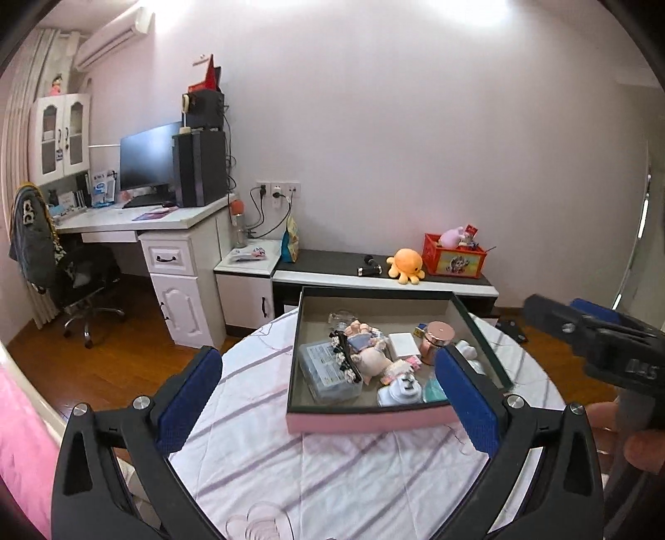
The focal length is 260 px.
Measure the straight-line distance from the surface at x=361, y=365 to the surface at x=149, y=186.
Approximately 155.9 cm.
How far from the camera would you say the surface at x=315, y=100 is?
112.4 cm or so.
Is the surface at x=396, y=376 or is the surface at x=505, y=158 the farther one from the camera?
My answer is the surface at x=505, y=158.
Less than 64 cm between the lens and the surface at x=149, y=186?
No.
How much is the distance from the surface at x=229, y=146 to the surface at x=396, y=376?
Just about 143.2 cm.
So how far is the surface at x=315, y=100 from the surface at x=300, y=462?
About 143.3 cm apart.
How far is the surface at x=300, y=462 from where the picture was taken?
Somewhere near 21.7 cm.
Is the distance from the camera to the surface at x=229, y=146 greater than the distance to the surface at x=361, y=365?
Yes.
